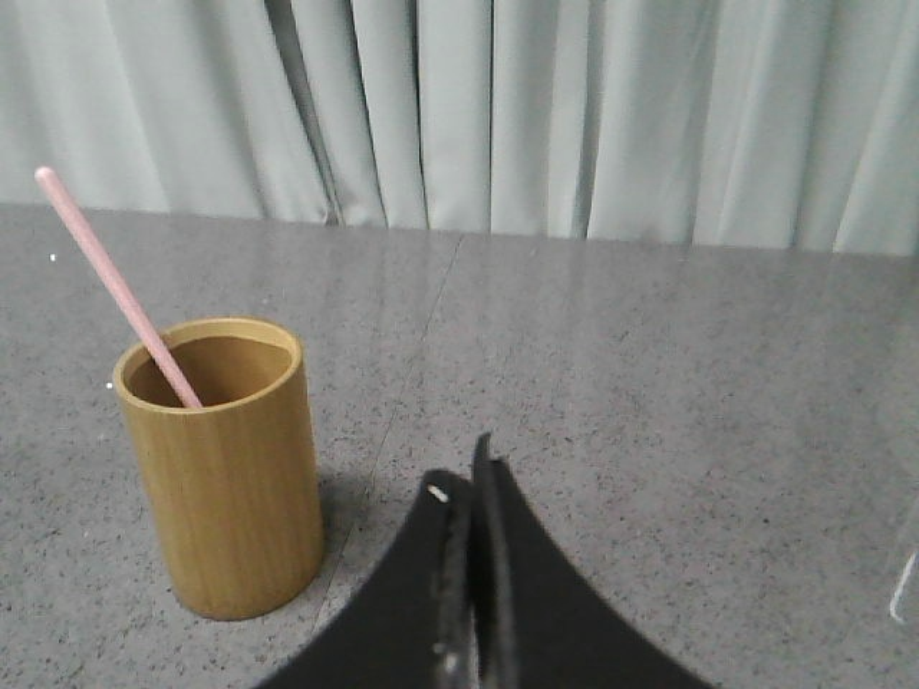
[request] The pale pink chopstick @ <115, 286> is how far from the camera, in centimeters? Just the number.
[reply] 32.3
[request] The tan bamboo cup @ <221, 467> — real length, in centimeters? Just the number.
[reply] 14.9
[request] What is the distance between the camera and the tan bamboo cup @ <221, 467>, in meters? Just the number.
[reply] 0.308
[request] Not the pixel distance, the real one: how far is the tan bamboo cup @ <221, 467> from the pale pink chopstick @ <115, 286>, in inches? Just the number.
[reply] 3.8
